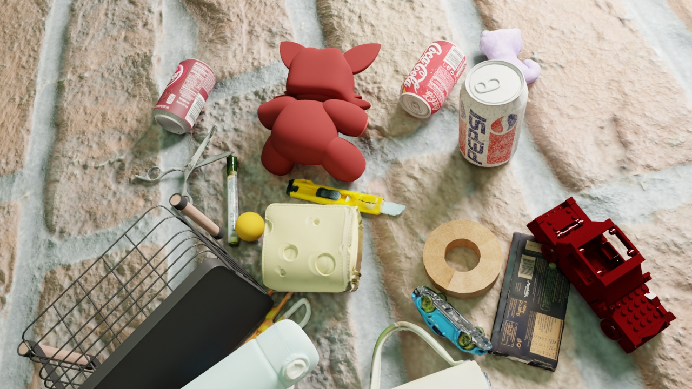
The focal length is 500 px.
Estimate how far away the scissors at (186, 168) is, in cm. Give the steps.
Edges: (135, 177), (216, 126)
Actual size across the line of sight ≈ 14.6 cm
Size in pixels = √((216 − 135)² + (177 − 126)²) = 96 px
Distance = focal length × actual size ÷ size in pixels = 500 × 14.6 ÷ 96 = 76.0 cm
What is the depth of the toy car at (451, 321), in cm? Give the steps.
Edges: (412, 292), (486, 353)
Actual size across the line of sight ≈ 11.0 cm
Size in pixels = √((486 − 412)² + (353 − 292)²) = 96 px
Distance = focal length × actual size ÷ size in pixels = 500 × 11.0 ÷ 96 = 57.3 cm
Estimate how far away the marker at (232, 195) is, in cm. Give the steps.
Edges: (231, 155), (233, 246)
Actual size across the line of sight ≈ 13.3 cm
Size in pixels = √((233 − 231)² + (246 − 155)²) = 91 px
Distance = focal length × actual size ÷ size in pixels = 500 × 13.3 ÷ 91 = 73.1 cm
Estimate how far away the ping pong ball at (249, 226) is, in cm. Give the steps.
Edges: (234, 226), (264, 226)
Actual size across the line of sight ≈ 4.1 cm
Size in pixels = 264 − 234 = 30 px
Distance = focal length × actual size ÷ size in pixels = 500 × 4.1 ÷ 30 = 68.3 cm
